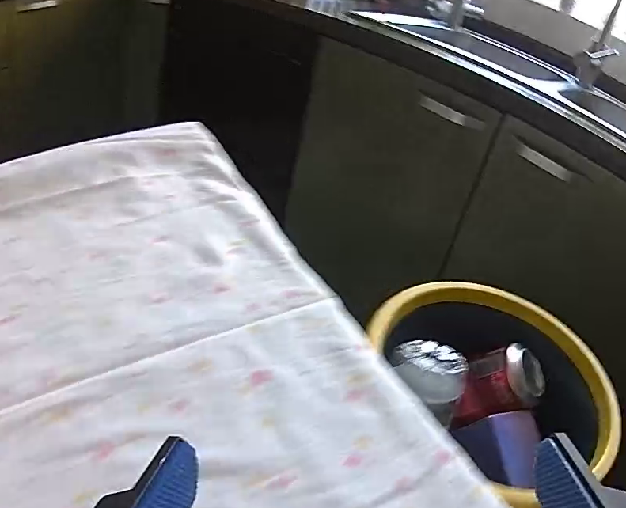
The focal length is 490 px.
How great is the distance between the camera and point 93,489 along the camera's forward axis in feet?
0.632

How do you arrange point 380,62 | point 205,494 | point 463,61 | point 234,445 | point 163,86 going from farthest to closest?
point 163,86, point 380,62, point 463,61, point 234,445, point 205,494

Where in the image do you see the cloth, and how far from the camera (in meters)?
(127, 312), 0.287 meters

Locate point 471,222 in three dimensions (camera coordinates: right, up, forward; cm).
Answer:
(26.3, 5.6, 78.4)

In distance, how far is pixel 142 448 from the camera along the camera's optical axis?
0.216 meters

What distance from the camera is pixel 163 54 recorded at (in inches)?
50.77

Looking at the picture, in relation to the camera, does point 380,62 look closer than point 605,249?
No

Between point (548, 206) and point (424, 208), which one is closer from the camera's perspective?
point (548, 206)

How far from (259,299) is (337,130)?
67.7 cm

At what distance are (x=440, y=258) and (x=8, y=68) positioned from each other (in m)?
1.328

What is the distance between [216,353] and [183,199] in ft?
0.548

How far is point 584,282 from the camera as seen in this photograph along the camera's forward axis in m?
0.662

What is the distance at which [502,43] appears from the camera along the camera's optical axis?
3.540ft

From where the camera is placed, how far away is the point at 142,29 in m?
1.329

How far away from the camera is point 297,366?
27.7 centimetres

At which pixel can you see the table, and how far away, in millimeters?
(222,399), 249 millimeters

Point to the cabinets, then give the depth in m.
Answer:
(523, 225), 0.713 m

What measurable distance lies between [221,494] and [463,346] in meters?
0.320

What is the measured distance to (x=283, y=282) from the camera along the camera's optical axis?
334 millimetres

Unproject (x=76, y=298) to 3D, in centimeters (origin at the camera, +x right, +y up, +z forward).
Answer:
(-15.3, -2.4, 28.7)
